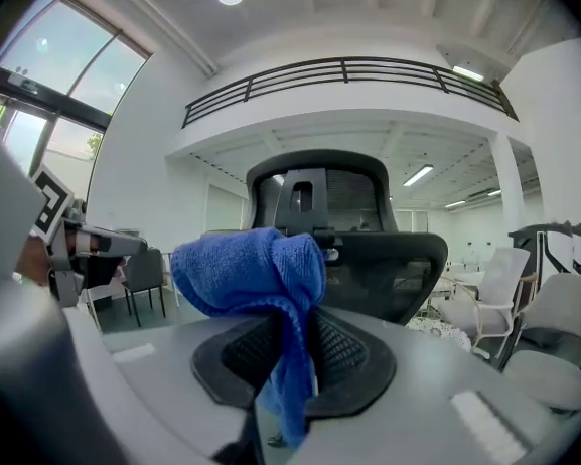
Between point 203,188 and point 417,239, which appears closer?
point 417,239

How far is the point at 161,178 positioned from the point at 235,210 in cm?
245.2

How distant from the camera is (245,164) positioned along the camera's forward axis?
11.104 feet

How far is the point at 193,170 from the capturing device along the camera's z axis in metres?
2.94

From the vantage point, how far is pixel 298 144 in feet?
8.28

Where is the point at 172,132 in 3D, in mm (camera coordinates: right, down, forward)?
(-2324, -1941, 2245)

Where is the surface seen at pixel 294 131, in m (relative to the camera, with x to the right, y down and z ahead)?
(0.050, -1.606, 2.152)

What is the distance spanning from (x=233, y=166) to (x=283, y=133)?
1822 millimetres

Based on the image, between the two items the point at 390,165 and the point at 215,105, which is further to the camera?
the point at 390,165

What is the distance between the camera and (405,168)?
2837 mm

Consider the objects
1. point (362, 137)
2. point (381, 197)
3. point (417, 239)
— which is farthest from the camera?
point (362, 137)

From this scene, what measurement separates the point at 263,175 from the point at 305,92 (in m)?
2.03

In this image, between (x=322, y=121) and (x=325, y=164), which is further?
(x=322, y=121)

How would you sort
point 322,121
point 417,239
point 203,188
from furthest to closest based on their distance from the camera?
point 203,188 → point 322,121 → point 417,239

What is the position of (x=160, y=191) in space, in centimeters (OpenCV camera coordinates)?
(-243.1, -75.3, 232.6)

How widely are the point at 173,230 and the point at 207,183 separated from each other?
54.89 inches

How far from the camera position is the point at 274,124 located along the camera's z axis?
1689 millimetres

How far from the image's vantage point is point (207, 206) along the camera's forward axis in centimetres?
354.6

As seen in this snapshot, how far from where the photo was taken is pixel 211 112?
2.16m

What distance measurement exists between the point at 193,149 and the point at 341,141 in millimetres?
2527

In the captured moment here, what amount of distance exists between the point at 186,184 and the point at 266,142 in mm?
1979

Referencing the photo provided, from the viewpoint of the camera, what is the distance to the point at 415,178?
259.2cm

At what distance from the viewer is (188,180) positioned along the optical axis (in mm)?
2870
